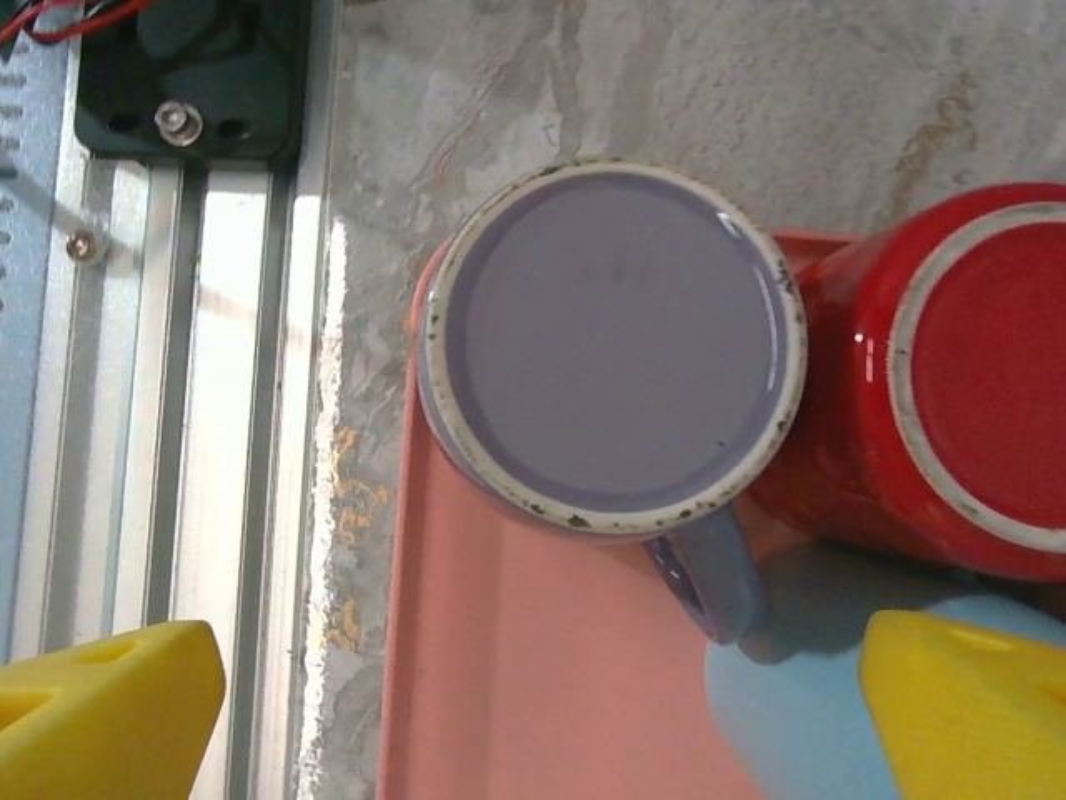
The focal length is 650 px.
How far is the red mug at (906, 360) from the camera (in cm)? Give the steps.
Real span ~ 7.2 cm
Edges: (906, 220), (906, 554)
Apparent span = 554 - 220 = 334 px
Depth = focal length * real span / apparent span = 650 * 7.2 / 334 = 14.0 cm
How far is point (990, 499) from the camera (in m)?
0.125
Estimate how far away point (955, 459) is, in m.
0.126
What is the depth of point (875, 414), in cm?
12.8
